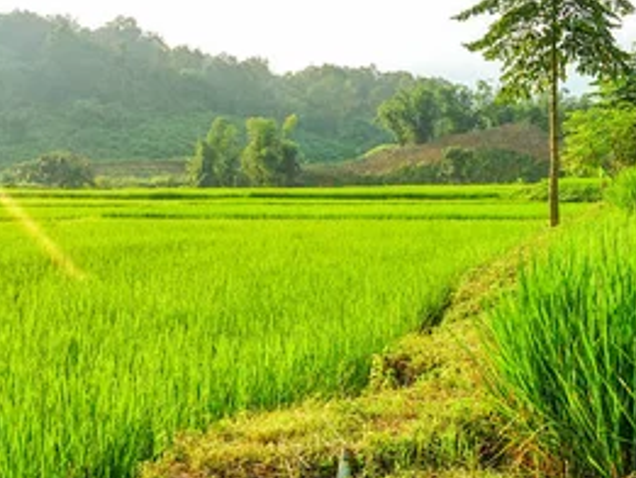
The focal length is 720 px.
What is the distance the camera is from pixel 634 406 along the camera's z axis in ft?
7.89

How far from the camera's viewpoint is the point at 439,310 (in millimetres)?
6351

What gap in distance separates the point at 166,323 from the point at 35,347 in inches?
39.8

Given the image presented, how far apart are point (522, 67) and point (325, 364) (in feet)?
26.9

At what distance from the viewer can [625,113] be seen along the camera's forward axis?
19.5 metres

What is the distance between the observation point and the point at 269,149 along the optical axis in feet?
149

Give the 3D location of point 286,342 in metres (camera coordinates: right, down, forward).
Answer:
(-0.19, 0.63, 4.51)

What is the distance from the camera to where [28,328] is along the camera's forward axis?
5096mm

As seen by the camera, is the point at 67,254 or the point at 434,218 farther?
the point at 434,218

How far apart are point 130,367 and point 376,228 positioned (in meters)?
9.70

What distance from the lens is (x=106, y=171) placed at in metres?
65.7

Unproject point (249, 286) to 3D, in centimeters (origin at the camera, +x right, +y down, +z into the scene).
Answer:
(-64, 44, 692)

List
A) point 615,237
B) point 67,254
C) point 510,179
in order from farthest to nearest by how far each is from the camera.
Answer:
1. point 510,179
2. point 67,254
3. point 615,237

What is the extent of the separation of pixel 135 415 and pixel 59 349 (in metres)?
1.71

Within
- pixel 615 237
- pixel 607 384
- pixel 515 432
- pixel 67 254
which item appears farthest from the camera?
pixel 67 254

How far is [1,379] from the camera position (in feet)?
12.5

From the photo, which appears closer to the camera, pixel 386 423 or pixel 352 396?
pixel 386 423

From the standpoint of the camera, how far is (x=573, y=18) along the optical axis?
34.9 feet

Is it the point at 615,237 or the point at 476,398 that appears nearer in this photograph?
the point at 476,398

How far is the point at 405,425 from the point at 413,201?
66.3 feet

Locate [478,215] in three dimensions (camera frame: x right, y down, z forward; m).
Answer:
(3.80, -0.57, 16.87)

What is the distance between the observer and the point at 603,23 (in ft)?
34.4
